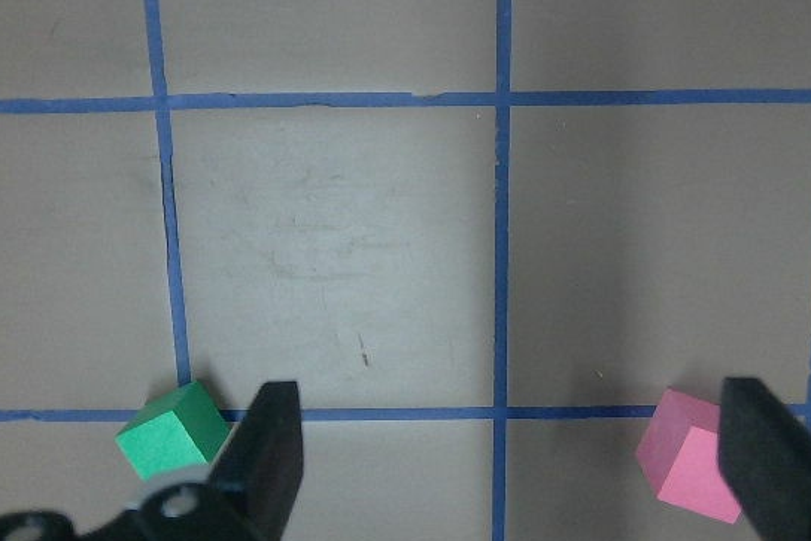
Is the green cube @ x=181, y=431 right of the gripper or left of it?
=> Left
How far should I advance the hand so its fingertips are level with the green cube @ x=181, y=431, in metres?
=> 0.287m
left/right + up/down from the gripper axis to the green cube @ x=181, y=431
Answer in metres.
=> 0.209m to the left / 0.167m down
